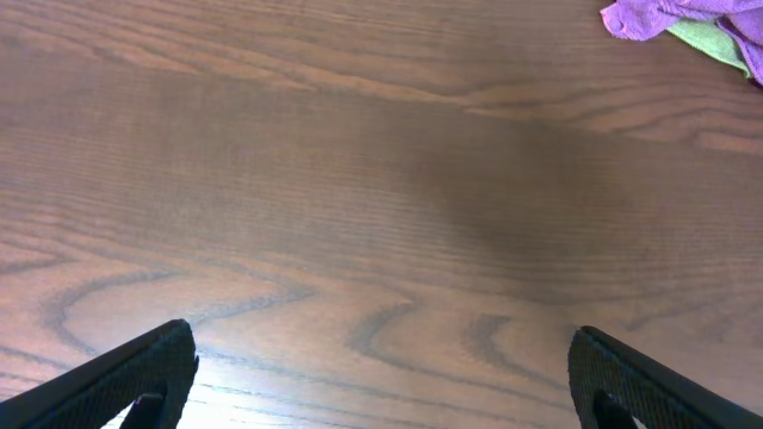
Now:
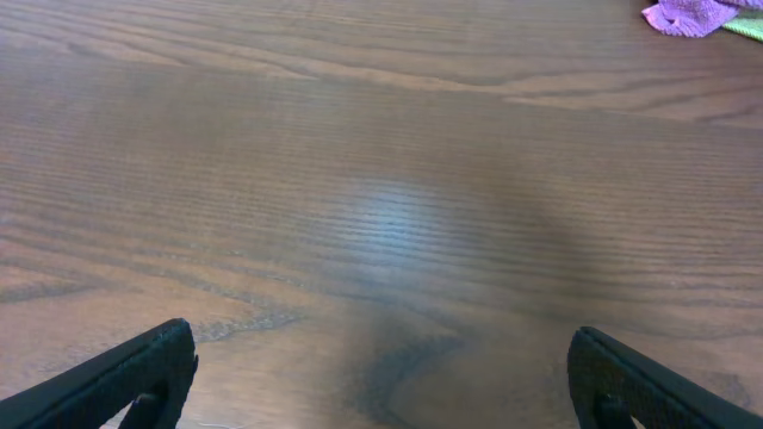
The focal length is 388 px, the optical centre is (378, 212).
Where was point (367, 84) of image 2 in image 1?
[356, 94]
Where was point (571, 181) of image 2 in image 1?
[506, 189]
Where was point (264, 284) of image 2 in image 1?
[288, 270]
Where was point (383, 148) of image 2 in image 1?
[368, 159]
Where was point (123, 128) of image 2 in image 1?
[162, 140]
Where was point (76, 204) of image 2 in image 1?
[144, 210]
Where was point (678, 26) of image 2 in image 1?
[625, 32]
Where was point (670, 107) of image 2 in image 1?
[597, 119]
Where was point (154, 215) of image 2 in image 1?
[203, 218]
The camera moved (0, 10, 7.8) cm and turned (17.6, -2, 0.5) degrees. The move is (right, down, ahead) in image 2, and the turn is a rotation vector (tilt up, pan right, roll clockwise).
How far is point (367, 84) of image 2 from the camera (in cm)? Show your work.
Match in image 1: (356, 94)
Lens distortion: small
With the camera's turn undone = (356, 94) rotated by (-17.6, 2, -0.5) degrees = (370, 217)
Shift in y = 217 - 84 = 133 px
Pixels from centre = 217 - 212 = 5 px
Depth = (focal length * move down - pixels from centre * move ahead) / shift = (388 * 10 - 5 * 7.8) / 133 = (3880 - 39) / 133 = 3841 / 133 = 28.9 cm
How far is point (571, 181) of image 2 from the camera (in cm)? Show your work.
Match in image 1: (506, 189)
Lens distortion: small
With the camera's turn undone = (506, 189) rotated by (-17.6, 2, -0.5) degrees = (526, 309)
Shift in y = 309 - 181 = 128 px
Pixels from centre = 309 - 212 = 97 px
Depth = (focal length * move down - pixels from centre * move ahead) / shift = (388 * 10 - 97 * 7.8) / 128 = (3880 - 756.6) / 128 = 3123.4 / 128 = 24.4 cm
